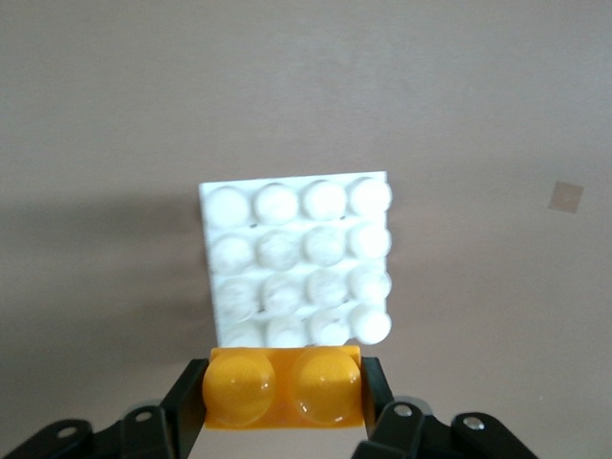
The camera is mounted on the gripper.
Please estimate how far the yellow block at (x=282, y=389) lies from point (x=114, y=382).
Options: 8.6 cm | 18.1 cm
18.1 cm
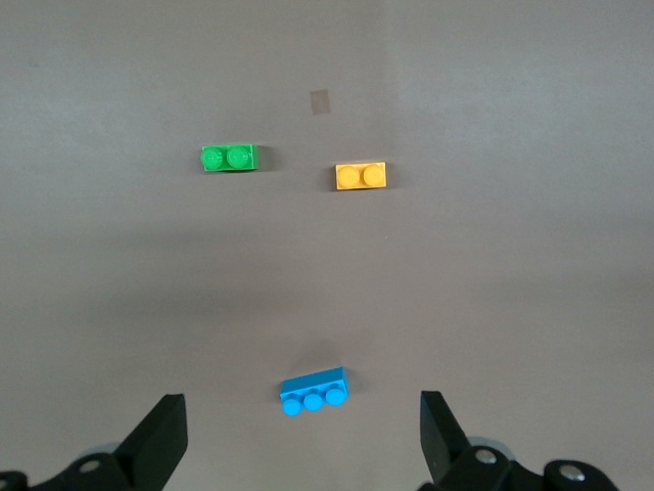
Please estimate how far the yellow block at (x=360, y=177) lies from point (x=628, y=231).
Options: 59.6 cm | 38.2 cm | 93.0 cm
38.2 cm
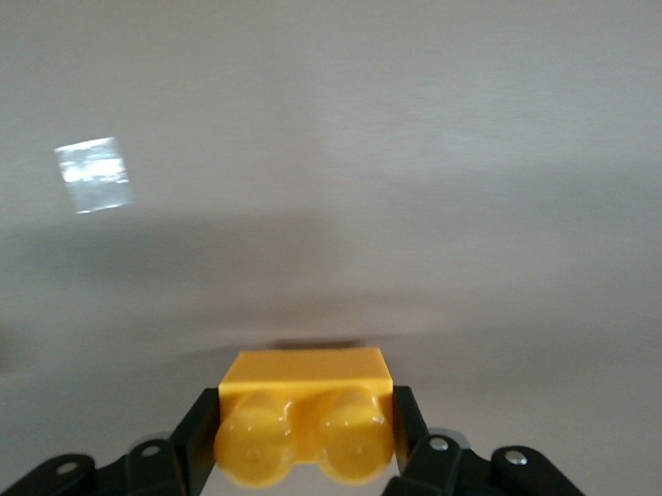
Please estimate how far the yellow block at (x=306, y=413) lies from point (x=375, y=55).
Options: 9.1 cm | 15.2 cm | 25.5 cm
15.2 cm
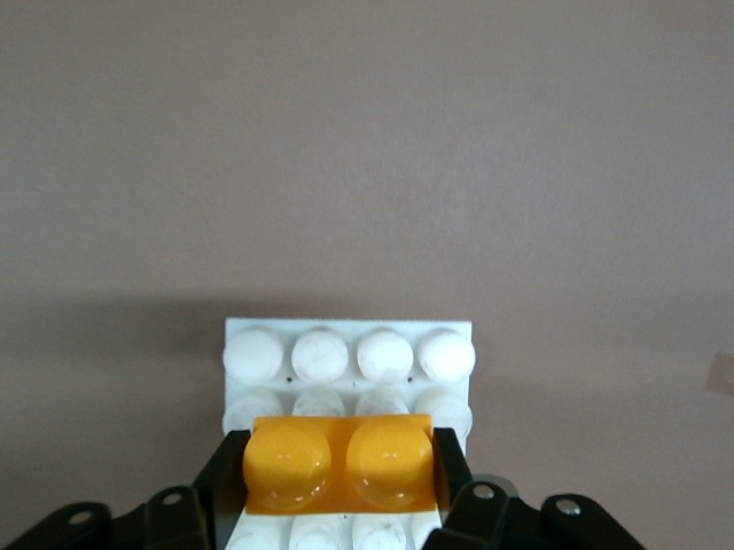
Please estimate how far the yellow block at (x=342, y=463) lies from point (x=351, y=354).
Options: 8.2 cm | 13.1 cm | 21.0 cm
8.2 cm
